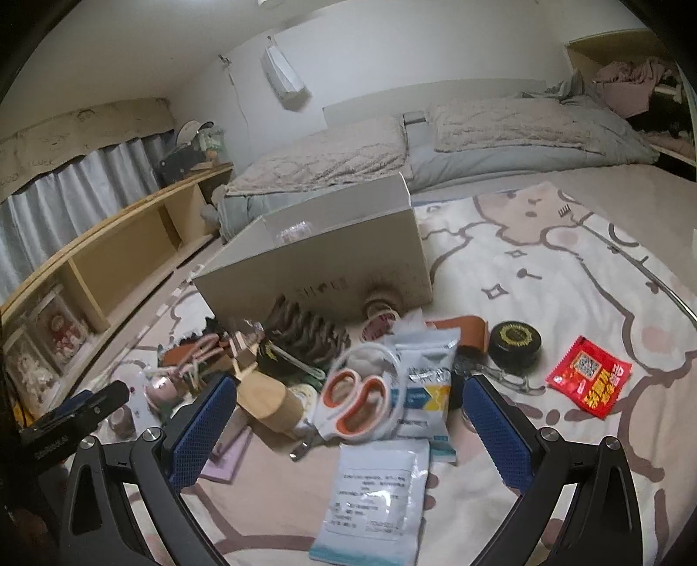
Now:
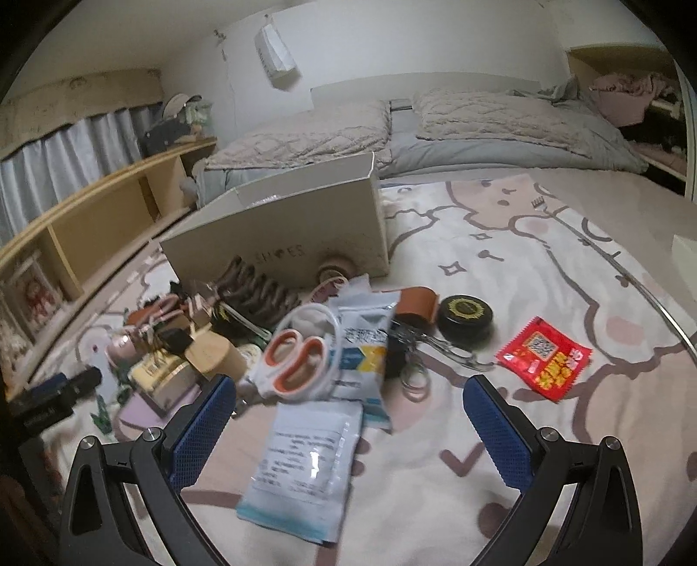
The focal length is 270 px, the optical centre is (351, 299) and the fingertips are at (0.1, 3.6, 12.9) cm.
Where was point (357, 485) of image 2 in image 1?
[429, 518]
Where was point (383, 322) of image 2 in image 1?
[445, 361]
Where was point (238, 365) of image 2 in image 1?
[294, 408]
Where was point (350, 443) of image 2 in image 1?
[421, 480]
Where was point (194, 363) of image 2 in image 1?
[245, 406]
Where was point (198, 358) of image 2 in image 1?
[250, 402]
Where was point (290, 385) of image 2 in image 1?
[352, 426]
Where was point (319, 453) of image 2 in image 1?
[392, 492]
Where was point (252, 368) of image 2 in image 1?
[309, 410]
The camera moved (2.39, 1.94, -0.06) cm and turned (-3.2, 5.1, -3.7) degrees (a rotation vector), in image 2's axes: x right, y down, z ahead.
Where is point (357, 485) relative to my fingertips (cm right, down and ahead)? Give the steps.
In image 1: (429, 518)
Lens distortion: too large to triangulate
Depth: about 12.7 cm
Right of the camera: about 0.3 cm
Down from the camera: about 10.6 cm
From the fingertips = (right, down, depth) - fingertips = (0.3, 10.6, 12.7) - (0.1, 3.6, 12.9) = (0.2, 7.0, -0.2) cm
Between the fingers? no
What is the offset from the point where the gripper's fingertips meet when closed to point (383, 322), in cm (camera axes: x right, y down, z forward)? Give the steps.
In image 1: (445, 361)
Lens distortion: too large to triangulate
Depth: about 17.2 cm
Right of the camera = (x - centre x) * depth / focal length = (383 - 351) * 17.2 / 270 = 2.0 cm
Down from the camera = (y - centre y) * depth / focal length = (322 - 299) * 17.2 / 270 = 1.5 cm
From the fingertips = (right, down, depth) - fingertips = (2.0, 1.5, 17.2) - (0.1, 3.6, 12.9) = (1.9, -2.1, 4.3) cm
Between the fingers? no
